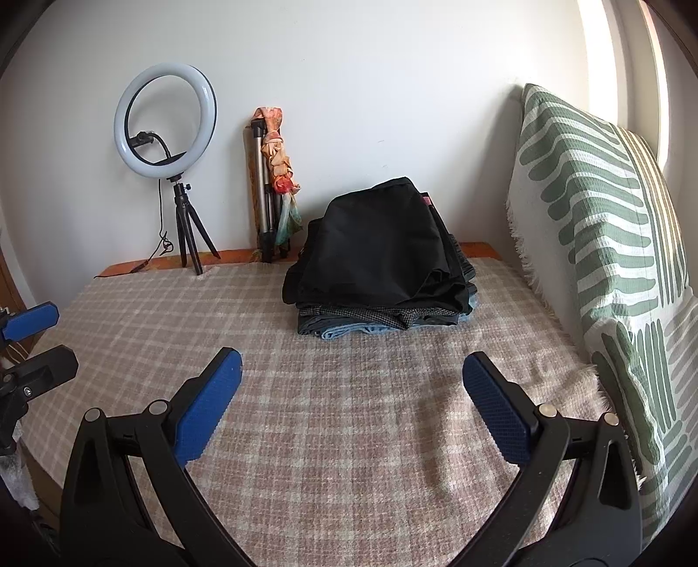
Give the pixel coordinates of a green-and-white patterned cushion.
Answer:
(601, 227)

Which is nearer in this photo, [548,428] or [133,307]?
[548,428]

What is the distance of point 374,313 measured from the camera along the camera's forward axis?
335 millimetres

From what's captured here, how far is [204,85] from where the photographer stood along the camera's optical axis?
13.98 inches

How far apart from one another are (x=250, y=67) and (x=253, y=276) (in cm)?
45.1

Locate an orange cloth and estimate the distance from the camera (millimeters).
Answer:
(279,158), 464 millimeters

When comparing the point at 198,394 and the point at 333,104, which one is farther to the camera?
the point at 333,104

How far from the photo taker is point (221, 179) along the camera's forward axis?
1.785 feet

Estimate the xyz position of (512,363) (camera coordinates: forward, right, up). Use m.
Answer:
(0.308, 0.225, -0.121)

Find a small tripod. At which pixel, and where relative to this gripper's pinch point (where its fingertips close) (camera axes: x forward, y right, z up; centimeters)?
[165,119], offset (31.6, -43.5, 40.7)

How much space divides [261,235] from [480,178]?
50.5 centimetres

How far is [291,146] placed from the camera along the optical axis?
20.18 inches

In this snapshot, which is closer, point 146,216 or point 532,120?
point 532,120

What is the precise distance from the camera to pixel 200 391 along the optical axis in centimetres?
7.5

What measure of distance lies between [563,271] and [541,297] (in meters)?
0.068

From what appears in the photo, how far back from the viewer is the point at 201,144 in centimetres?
42.5

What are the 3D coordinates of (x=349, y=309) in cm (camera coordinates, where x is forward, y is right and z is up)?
(34.3, 0.0, -4.2)

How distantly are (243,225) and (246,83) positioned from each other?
33.8cm

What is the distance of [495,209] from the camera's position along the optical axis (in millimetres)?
586

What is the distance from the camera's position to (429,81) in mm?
432

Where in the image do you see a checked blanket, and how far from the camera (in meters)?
[349,414], 0.273 meters
